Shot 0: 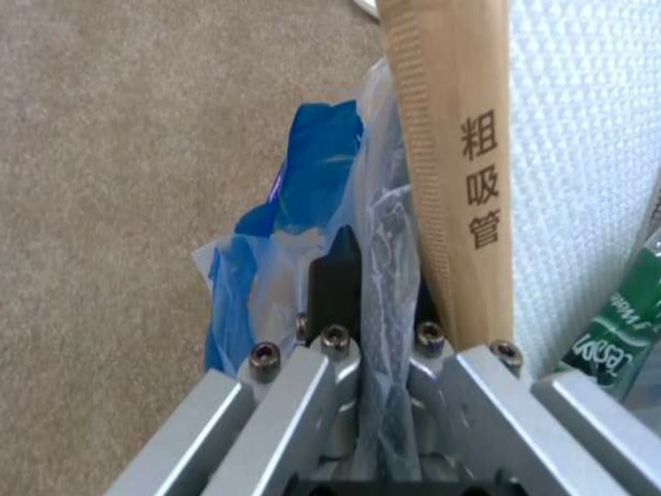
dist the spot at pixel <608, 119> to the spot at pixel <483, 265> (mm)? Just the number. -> 68
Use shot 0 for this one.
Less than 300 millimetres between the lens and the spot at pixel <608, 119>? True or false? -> true
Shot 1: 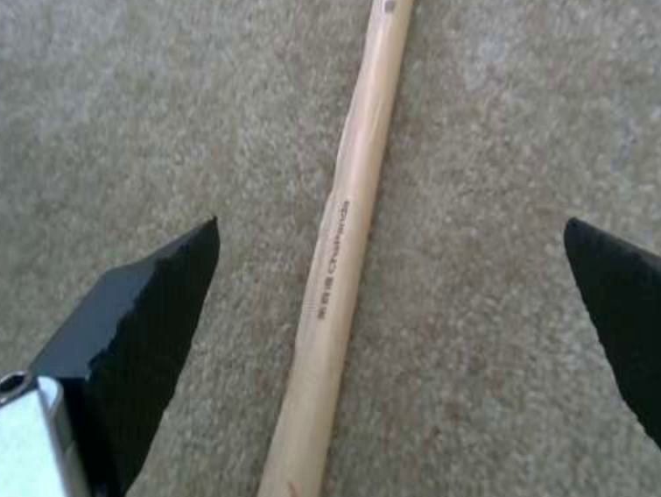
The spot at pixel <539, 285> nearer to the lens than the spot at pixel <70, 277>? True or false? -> true
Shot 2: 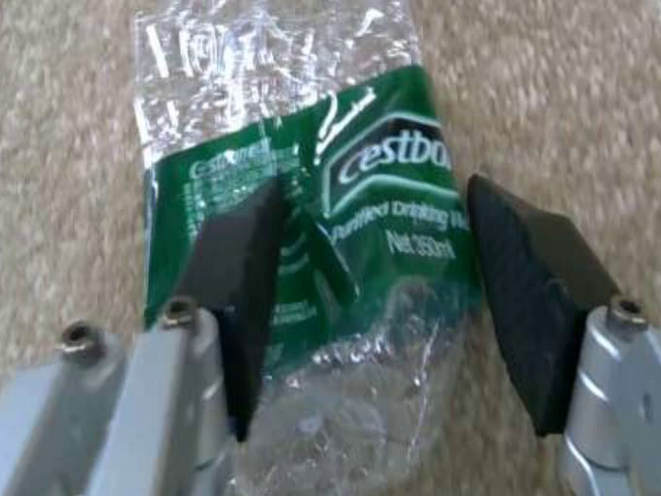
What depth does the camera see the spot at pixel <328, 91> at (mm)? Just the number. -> 132
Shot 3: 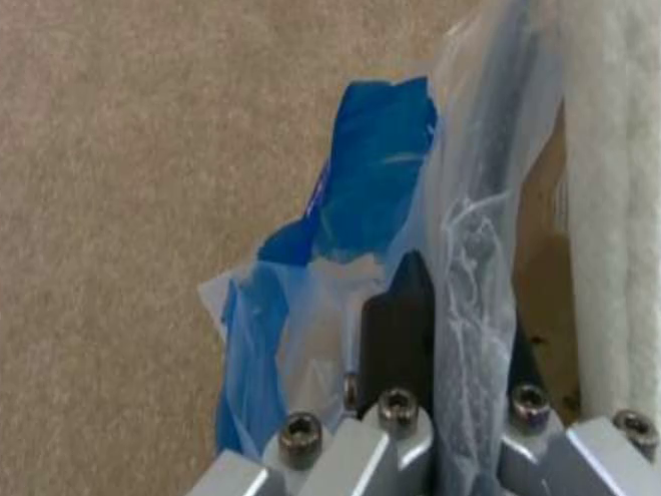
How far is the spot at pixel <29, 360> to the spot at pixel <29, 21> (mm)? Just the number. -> 256
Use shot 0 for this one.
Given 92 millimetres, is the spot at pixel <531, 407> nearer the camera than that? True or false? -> true
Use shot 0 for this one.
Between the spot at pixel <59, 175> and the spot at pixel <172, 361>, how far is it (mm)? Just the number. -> 199
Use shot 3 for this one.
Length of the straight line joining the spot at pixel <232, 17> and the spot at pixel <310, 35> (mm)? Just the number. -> 81
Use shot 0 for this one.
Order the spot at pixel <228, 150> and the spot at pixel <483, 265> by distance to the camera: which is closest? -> spot at pixel <483, 265>
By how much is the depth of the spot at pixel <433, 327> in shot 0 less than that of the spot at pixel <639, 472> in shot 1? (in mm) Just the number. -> 30
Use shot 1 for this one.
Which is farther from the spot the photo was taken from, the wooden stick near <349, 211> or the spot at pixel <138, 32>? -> spot at pixel <138, 32>
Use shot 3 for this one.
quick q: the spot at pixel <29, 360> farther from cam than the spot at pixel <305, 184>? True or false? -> false
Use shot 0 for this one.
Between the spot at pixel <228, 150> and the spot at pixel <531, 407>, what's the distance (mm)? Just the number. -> 413
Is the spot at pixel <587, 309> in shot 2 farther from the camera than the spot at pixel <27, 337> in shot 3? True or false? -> false
